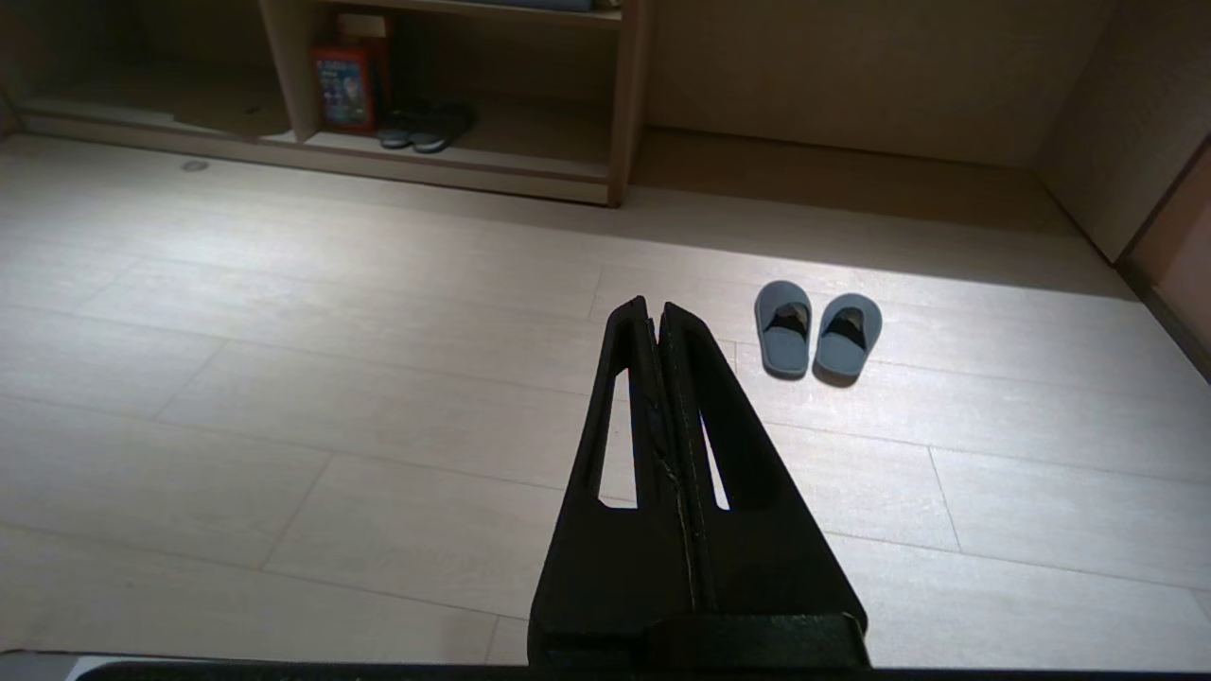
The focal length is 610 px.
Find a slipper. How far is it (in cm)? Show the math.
Location: (783, 308)
Opposite edges: (758, 330), (809, 330)
Size in the image = 809 - 758 = 51 px
Physical size ≈ 9.6 cm
Distance from the camera = focal length * physical size / size in the image = 610 * 9.6 / 51 = 114.8 cm
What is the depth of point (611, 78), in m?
1.792
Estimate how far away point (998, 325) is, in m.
1.241
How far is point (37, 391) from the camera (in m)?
0.968
